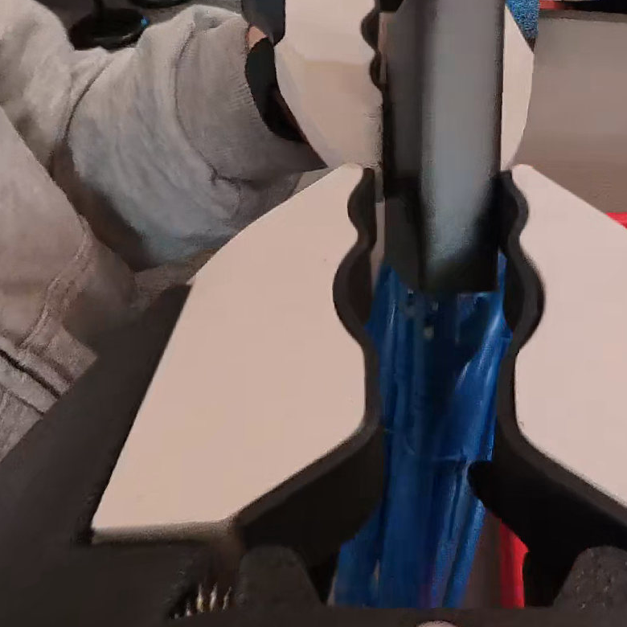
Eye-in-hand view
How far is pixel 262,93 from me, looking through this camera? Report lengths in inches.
Approximately 8.3 inches.
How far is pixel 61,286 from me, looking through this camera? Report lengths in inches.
Approximately 10.8 inches.
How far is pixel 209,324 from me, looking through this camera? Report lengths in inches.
Approximately 3.7 inches.
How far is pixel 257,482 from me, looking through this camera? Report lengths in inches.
Approximately 2.9 inches.
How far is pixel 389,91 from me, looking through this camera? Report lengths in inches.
Approximately 5.6 inches.
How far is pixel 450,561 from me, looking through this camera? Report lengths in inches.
Approximately 6.4 inches.
